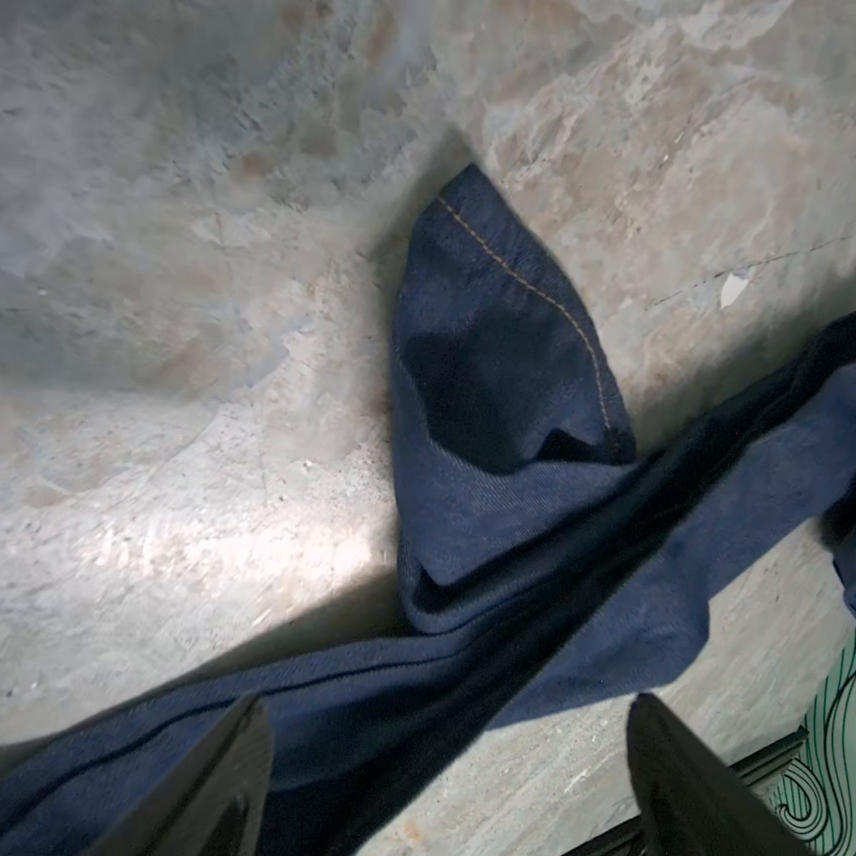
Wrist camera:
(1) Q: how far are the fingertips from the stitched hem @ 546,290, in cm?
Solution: Roughly 12.6 centimeters
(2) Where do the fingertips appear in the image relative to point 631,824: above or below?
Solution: Above
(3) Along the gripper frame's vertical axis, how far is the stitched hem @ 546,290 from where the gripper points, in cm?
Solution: Up by 5.5 centimeters
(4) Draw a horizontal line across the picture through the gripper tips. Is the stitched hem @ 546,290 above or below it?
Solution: Above
